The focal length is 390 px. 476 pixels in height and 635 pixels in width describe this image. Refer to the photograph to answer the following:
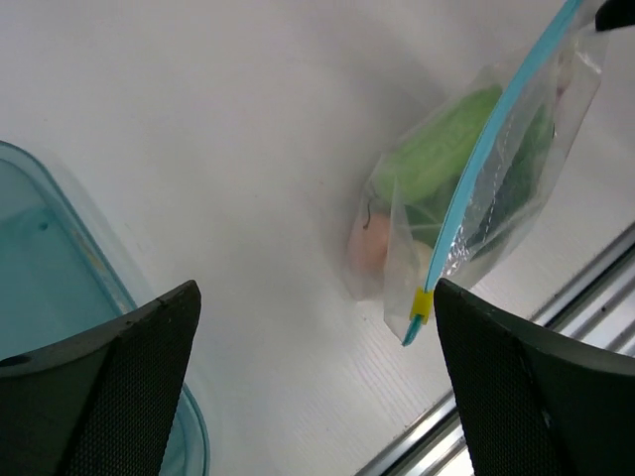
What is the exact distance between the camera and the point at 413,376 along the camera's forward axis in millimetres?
354

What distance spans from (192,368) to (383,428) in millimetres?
182

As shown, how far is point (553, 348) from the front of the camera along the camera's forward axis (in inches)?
3.12

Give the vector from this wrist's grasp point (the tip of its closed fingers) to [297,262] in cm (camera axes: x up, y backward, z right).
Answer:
(-0.7, -22.4, -1.6)

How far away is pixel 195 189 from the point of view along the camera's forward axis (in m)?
0.39

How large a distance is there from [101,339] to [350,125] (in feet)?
1.17

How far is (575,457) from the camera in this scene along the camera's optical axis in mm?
69

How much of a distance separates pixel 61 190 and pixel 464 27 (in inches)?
18.44

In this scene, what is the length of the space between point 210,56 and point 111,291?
26.8cm

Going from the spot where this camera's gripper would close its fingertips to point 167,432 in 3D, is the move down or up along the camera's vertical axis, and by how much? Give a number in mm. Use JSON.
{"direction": "down", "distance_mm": 43}

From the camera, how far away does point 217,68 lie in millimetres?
416

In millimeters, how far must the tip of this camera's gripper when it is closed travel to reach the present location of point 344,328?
224

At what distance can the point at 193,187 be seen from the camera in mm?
387

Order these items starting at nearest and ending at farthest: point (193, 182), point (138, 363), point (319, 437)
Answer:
point (138, 363) → point (319, 437) → point (193, 182)

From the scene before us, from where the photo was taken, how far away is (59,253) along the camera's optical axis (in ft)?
1.22

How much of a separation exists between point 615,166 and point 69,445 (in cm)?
50.3

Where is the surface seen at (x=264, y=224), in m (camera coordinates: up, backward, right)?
(0.012, -0.381, -0.050)

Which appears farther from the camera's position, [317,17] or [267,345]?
[317,17]

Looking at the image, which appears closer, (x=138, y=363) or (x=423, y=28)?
(x=138, y=363)

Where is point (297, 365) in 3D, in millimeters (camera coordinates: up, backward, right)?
(-119, -353, -17)

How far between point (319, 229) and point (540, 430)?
0.31m

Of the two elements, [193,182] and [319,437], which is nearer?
[319,437]

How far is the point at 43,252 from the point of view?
37.3cm

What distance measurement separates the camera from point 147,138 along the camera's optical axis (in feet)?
1.30

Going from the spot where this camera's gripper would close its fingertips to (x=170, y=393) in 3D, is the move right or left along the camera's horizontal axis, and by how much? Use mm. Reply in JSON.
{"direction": "left", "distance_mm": 43}

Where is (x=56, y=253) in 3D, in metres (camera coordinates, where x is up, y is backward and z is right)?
(-0.016, -0.372, -0.252)

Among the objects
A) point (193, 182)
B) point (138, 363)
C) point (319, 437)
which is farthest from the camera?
point (193, 182)
